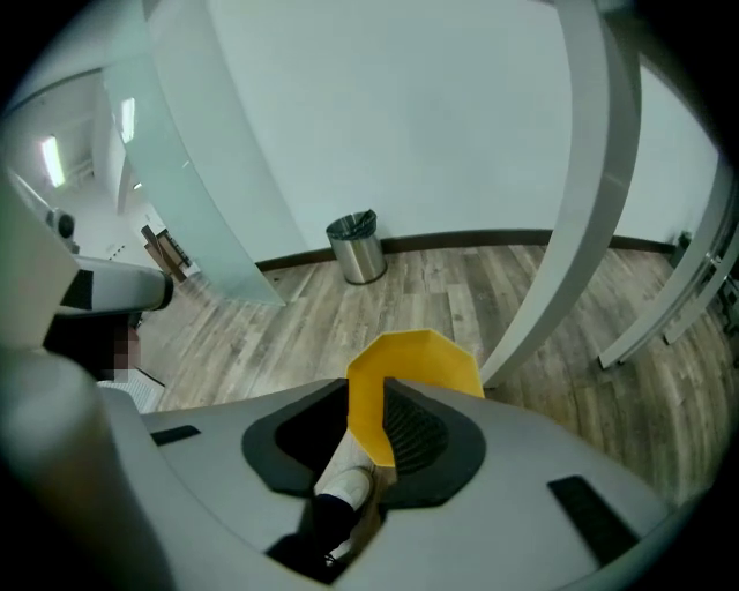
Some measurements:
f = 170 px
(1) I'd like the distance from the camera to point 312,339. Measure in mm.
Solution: 714 mm.
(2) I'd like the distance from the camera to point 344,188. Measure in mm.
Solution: 797 mm.
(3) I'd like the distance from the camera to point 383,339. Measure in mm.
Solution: 328 mm.
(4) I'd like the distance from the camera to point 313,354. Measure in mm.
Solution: 659 mm.
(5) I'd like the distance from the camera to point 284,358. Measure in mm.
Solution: 680 mm.
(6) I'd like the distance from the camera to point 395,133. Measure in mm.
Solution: 580 mm.
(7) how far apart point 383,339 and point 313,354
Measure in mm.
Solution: 446 mm.
